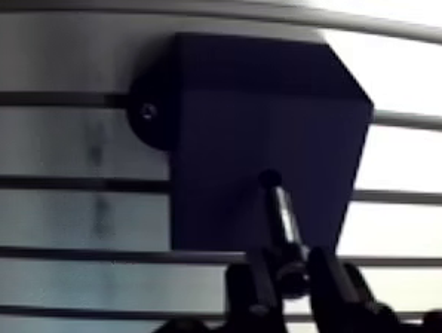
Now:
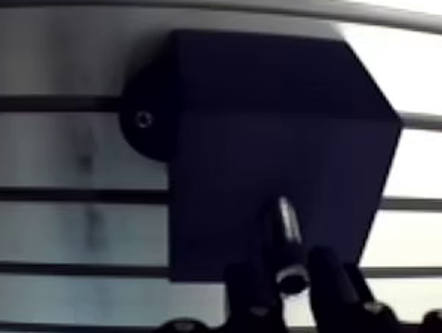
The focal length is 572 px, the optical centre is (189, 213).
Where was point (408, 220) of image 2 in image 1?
[386, 212]
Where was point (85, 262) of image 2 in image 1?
[93, 247]
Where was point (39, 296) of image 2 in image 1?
[49, 280]
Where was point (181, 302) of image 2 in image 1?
[183, 285]
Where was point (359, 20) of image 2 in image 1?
[343, 27]
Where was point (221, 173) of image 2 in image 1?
[218, 155]
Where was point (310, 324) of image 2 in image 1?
[301, 311]
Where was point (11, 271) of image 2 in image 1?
[24, 256]
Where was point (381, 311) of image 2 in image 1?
on the gripper
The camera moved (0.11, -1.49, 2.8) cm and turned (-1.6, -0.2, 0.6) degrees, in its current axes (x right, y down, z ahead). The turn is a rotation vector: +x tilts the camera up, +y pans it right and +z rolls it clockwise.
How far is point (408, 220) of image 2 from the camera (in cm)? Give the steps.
Match in image 1: (386, 212)
Lens distortion: too large to triangulate
Depth by eye ≈ 29.6 cm
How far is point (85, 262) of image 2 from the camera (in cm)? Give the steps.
Match in image 1: (93, 247)
Lens distortion: small
Without the rotation = (93, 247) rotated by (1.6, 0.2, -0.6) degrees = (95, 232)
Shift in y = 232 − 262 = -30 px
Pixels from centre = 232 − 213 = 19 px
Depth = (focal length × move down − pixels from centre × move ahead) ÷ shift = (572 × (-1.49) − 19 × 2.8) ÷ (-30) = (-852.28 − 53.2) ÷ (-30) = -905.48 ÷ (-30) = 30.2 cm
